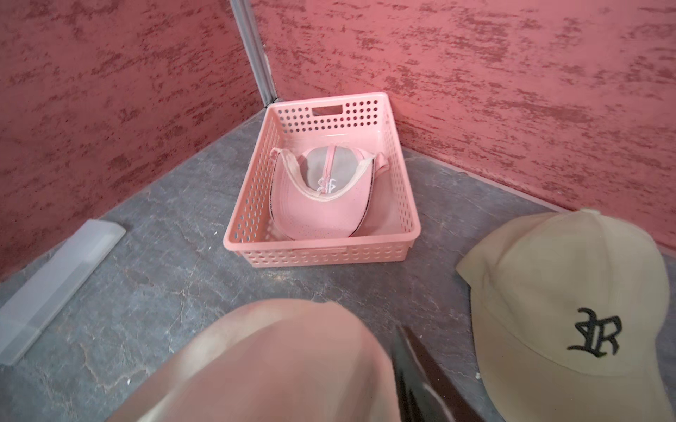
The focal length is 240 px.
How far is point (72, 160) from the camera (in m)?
0.472
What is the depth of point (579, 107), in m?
0.313
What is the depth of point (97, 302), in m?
0.370
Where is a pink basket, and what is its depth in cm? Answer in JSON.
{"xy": [353, 120], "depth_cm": 52.9}
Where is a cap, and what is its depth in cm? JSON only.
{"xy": [322, 185], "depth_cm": 44.7}
